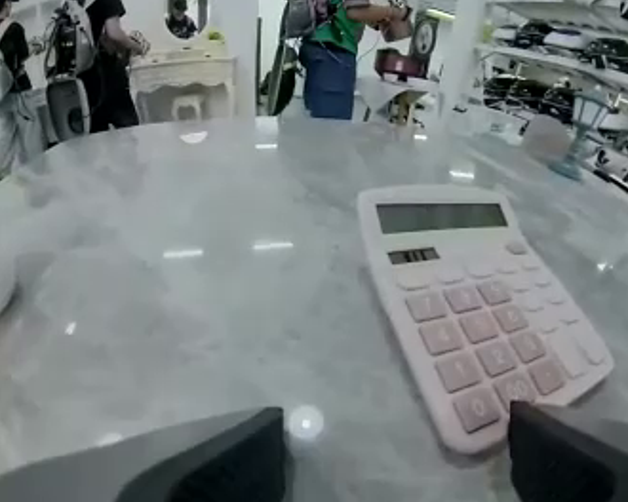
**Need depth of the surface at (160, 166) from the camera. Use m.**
Somewhere near 0.326 m.

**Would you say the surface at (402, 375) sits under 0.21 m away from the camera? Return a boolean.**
True

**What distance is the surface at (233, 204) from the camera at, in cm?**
Close to 24.8 cm.

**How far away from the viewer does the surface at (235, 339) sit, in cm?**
It's 13.7 cm away.

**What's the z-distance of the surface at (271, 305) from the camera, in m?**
Roughly 0.155 m.

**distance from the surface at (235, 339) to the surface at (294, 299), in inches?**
Best guess: 1.5 in.

